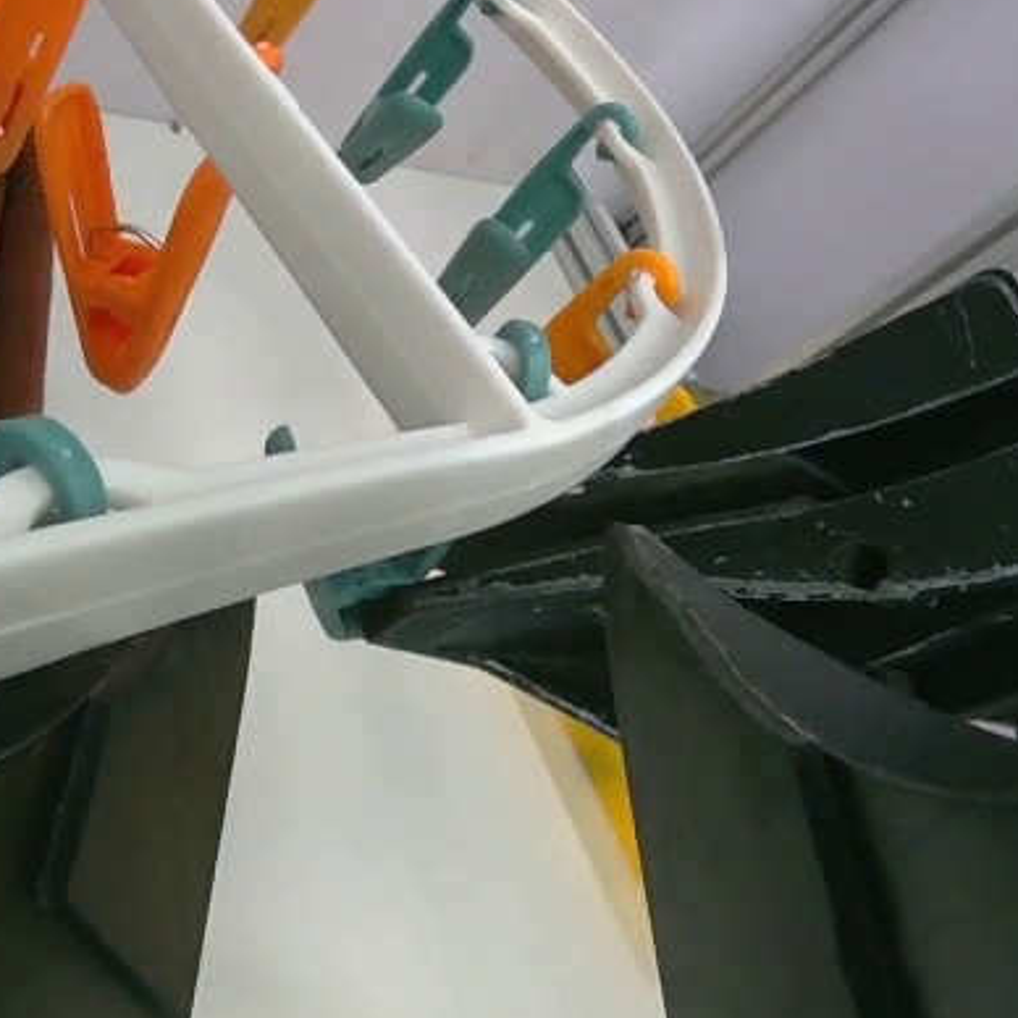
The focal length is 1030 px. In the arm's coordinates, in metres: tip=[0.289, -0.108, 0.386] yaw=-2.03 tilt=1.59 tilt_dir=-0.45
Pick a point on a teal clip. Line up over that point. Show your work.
Teal clip: pixel (536, 216)
Spot straight below the gripper: (424, 553)
Error right in the image ~ 0.024 m
Error up in the image ~ 0.090 m
Image right, in the arm's axes = (cos(yaw), sin(yaw)) = (cos(-2.03), sin(-2.03)) = (-0.443, -0.896)
Image up, in the arm's axes = (-sin(yaw), cos(yaw)) = (0.896, -0.443)
Move = error right * image right + error up * image up = 0.024 * (-0.443, -0.896) + 0.090 * (0.896, -0.443) = (0.070, -0.061) m
Goal = tip + move = (0.289, -0.108) + (0.070, -0.061) = (0.359, -0.169) m
Length of the move = sqrt(0.070**2 + (-0.061)**2) = 0.093 m
Lined up already (within 0.02 m)? 0.093 >= 0.02, so no
